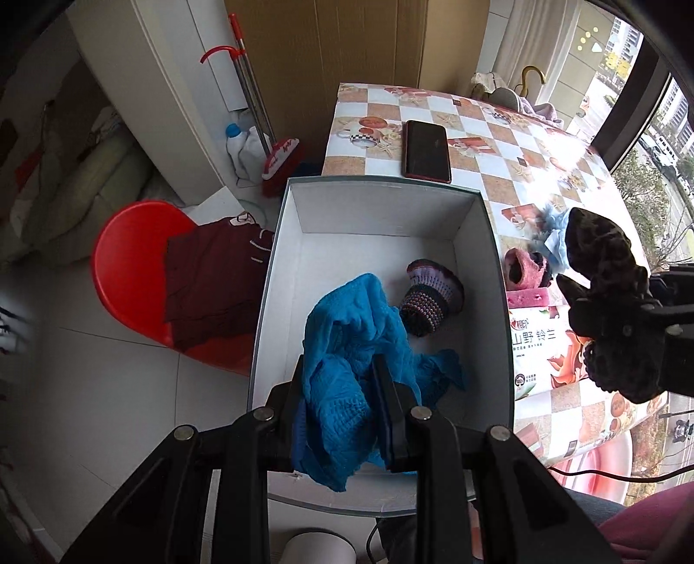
[request] What's the depth to the red stool at pixel x=126, y=269?
[reply] 44.6 cm
[request] depth of the blue knitted cloth at pixel x=347, y=347
[reply] 9.9 cm
[request] What depth does the camera see the purple knitted shoe at pixel x=429, y=300 at?
[reply] 24.7 cm
[request] Where along the depth axis is the open white box at pixel x=303, y=243, counting from the camera?
[reply] 33.0 cm
[request] Find the real distance, not the image one, between the red stool at pixel x=126, y=269 and the open white box at pixel x=303, y=243.
[reply] 44.3 cm
[request] distance the purple knitted shoe at pixel x=429, y=300 and the point at x=541, y=255
[reply] 19.1 cm
[request] Of the point at x=242, y=315 and the mop at pixel x=260, y=122, which has the smaller depth?
[reply] the point at x=242, y=315
[request] how far is it the point at x=193, y=328 to the blue knitted cloth at pixel x=347, y=347
[reply] 58.0 cm
